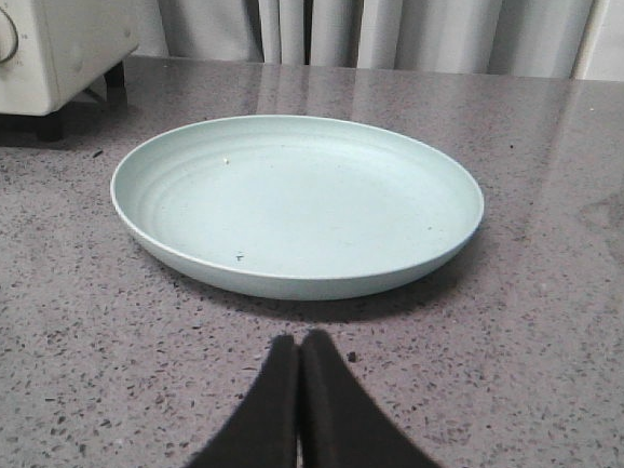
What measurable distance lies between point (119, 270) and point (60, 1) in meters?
0.207

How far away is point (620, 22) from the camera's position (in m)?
0.617

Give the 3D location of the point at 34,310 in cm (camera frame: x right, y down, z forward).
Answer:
(-11.9, 3.3, 22.6)

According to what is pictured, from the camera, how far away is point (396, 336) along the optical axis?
227 millimetres

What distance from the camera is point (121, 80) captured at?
0.506 m

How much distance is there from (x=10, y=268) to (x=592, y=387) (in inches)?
10.18

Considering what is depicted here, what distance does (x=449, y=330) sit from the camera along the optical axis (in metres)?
0.233

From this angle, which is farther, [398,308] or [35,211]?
[35,211]

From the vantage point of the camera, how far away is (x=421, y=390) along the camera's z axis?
0.202m

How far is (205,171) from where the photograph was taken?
34.6cm

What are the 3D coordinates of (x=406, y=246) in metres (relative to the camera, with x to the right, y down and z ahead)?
(0.051, 0.007, 0.284)

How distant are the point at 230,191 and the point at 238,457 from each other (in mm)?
264

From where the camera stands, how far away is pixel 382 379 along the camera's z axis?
0.206m

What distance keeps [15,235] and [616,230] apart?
1.114 feet

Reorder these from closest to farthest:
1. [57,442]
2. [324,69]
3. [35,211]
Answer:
1. [57,442]
2. [35,211]
3. [324,69]

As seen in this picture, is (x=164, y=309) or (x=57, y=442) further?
(x=164, y=309)

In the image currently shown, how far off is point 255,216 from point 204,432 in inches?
5.65

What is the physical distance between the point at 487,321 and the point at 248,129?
0.705ft

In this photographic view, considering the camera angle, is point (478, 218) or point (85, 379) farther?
point (478, 218)

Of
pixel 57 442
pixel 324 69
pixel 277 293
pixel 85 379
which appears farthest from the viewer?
pixel 324 69

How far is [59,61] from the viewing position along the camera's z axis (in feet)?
1.153

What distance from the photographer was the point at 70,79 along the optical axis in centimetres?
36.9

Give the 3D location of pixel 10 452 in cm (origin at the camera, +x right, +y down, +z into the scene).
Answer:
(-9.6, 6.9, 16.8)
